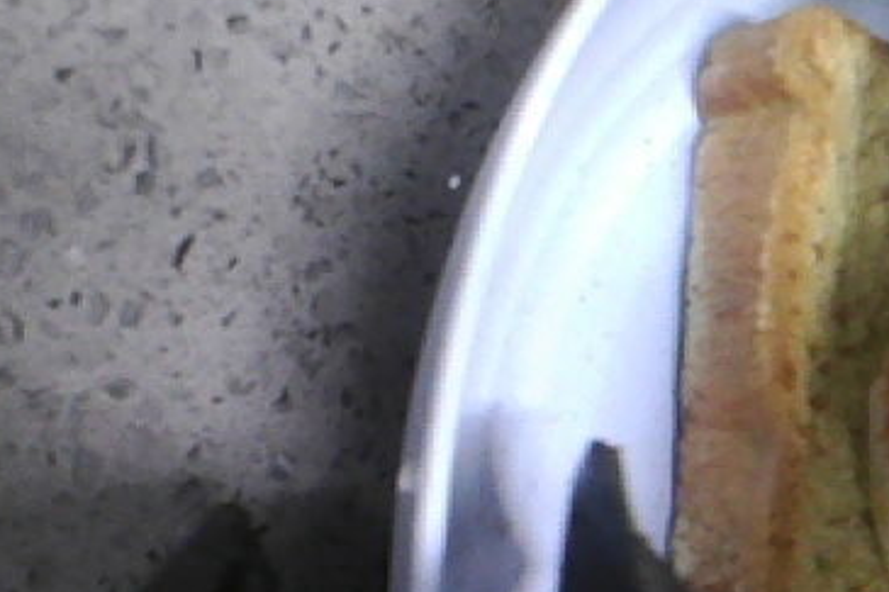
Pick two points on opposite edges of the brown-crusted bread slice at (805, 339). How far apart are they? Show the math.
Physical size ≈ 7.2 cm
Edges: (794, 572), (821, 5)
Apparent size = √((821 - 794)² + (572 - 5)²) = 568 px
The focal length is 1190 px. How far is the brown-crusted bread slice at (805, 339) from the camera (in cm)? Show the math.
Depth = focal length × physical size / apparent size = 1190 × 7.2 / 568 = 15.1 cm
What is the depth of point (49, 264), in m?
0.12
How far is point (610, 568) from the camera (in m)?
0.11
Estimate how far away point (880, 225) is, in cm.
15.4
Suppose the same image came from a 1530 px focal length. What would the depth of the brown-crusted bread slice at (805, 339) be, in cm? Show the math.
Depth = focal length × physical size / apparent size = 1530 × 7.2 / 568 = 19.4 cm
